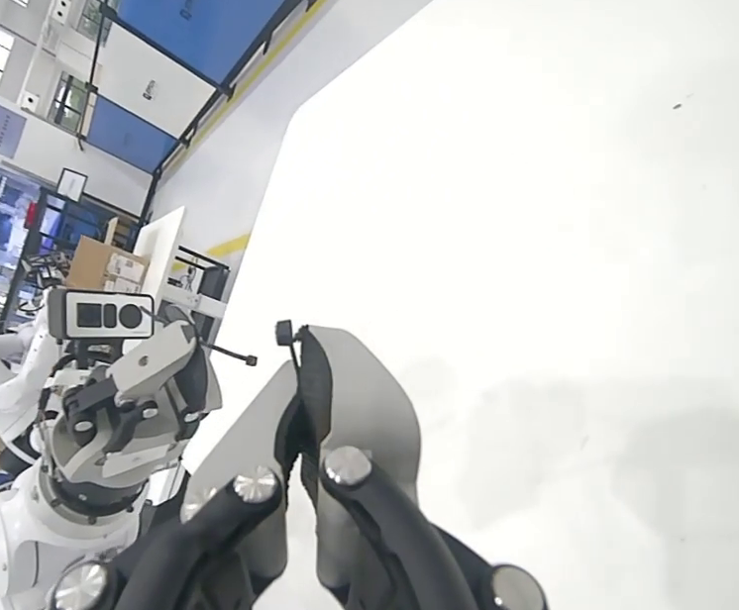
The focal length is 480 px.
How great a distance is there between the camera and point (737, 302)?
0.702 feet

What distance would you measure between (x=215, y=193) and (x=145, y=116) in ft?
4.629

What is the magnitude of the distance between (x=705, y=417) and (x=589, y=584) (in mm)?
89

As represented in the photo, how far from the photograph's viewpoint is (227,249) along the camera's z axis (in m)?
2.668

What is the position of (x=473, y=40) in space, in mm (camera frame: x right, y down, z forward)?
(83, -218, 422)

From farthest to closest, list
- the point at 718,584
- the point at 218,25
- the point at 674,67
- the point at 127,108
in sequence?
the point at 127,108 → the point at 218,25 → the point at 674,67 → the point at 718,584

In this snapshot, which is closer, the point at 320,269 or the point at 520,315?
the point at 520,315

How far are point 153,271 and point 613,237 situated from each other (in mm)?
1635

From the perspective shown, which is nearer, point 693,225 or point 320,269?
point 693,225

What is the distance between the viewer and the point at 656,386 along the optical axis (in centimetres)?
22.1

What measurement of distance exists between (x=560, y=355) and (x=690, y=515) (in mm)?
94

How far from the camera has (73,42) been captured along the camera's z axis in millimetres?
4958

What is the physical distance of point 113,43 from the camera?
10.364 ft

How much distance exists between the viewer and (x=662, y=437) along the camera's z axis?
21.1 cm

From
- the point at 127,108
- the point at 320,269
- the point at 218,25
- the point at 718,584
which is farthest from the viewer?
the point at 127,108

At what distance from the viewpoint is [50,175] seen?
4.282m

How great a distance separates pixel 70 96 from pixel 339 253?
19.346ft

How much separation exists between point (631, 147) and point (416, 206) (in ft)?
0.525

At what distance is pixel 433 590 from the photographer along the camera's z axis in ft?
0.199

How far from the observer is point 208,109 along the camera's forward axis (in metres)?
3.607

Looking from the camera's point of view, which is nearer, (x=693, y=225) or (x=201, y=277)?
(x=693, y=225)

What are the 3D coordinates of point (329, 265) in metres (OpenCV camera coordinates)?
(-0.042, -0.039, 0.483)

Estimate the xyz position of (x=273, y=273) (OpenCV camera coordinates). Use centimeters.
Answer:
(-12.4, -3.9, 58.5)
